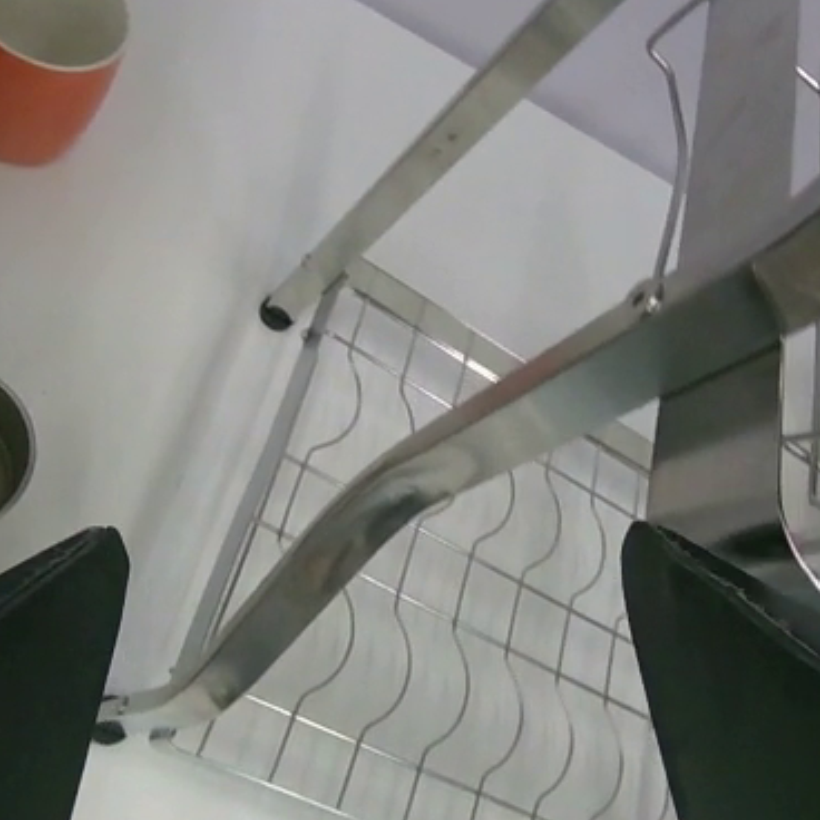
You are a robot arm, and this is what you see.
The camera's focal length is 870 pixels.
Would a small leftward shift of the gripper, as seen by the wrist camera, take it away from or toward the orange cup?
toward
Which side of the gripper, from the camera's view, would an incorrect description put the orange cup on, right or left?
right
